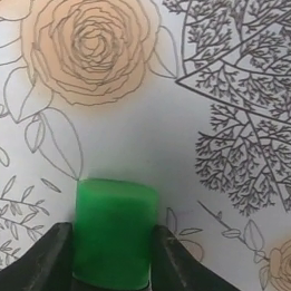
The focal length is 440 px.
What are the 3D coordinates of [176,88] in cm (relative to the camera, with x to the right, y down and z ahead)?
(0.9, -1.7, 13.8)

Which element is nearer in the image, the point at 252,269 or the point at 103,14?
the point at 103,14

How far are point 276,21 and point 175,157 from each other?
0.050m

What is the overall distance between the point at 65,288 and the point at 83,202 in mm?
49

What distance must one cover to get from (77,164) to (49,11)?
0.158ft

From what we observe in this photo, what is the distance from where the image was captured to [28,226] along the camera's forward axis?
0.492 feet

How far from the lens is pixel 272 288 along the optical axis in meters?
0.155

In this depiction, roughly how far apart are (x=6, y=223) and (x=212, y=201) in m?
0.072

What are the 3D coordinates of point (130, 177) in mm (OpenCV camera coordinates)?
(-5, 11, 145)

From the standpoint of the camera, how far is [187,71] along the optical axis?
136mm

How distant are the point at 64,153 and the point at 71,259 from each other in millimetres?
46

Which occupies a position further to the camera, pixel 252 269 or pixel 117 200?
pixel 252 269

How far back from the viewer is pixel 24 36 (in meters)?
0.134

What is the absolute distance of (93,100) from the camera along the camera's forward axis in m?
0.139

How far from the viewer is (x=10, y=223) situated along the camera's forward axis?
15.0 cm

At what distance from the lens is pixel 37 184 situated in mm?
146

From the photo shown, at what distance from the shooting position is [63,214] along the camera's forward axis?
149 millimetres

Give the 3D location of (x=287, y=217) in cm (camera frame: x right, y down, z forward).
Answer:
(4.7, 2.4, 14.8)

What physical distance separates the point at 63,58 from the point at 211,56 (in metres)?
0.045

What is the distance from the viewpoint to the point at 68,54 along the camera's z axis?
0.443 feet
